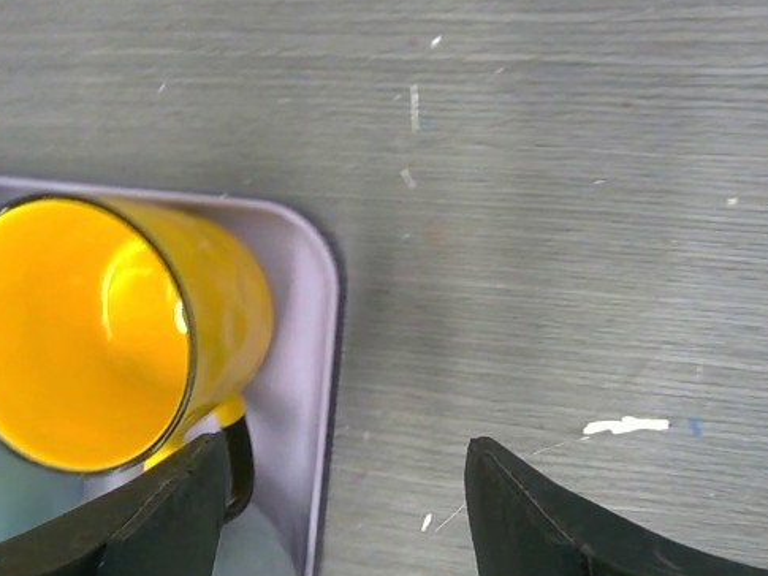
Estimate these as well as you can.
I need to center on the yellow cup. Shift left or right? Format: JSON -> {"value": "left"}
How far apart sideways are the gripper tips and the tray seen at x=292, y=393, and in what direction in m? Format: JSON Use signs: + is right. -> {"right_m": -0.024}
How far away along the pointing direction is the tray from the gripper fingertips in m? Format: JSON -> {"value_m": 0.083}
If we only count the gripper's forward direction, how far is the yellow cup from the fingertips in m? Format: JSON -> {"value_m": 0.107}
